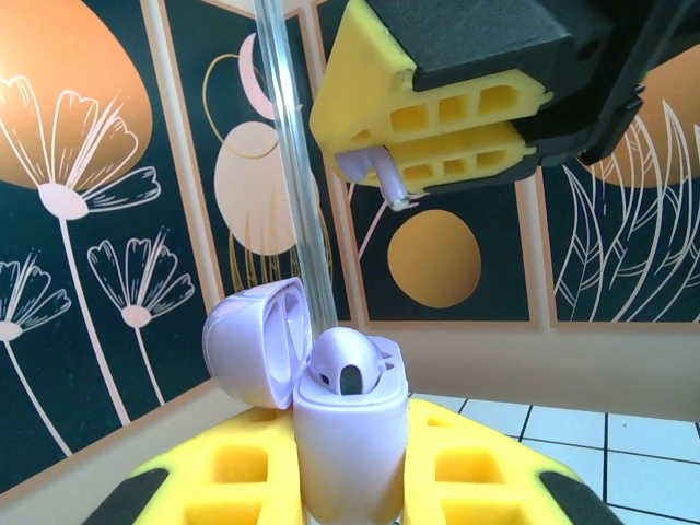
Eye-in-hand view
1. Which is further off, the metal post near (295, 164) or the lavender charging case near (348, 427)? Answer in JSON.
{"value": "metal post"}
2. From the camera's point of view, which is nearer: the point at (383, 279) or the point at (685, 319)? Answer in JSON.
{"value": "point at (685, 319)"}
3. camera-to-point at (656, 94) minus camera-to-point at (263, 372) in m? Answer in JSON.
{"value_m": 0.487}
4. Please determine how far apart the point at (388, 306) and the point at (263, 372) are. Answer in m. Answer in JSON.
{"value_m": 0.780}
